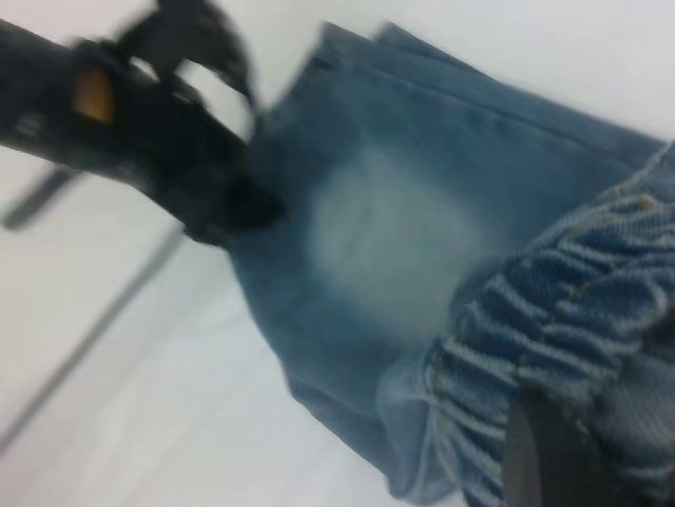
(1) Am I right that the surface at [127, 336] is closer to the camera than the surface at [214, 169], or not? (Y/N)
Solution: N
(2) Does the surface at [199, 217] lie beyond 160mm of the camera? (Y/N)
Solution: Y
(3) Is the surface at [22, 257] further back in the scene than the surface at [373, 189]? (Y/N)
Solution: Y
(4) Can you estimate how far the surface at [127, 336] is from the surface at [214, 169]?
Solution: approximately 183mm
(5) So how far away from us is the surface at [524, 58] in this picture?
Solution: approximately 398mm
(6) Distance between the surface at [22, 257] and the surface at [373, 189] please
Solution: approximately 364mm
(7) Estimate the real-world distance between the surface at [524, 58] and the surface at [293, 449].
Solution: approximately 279mm
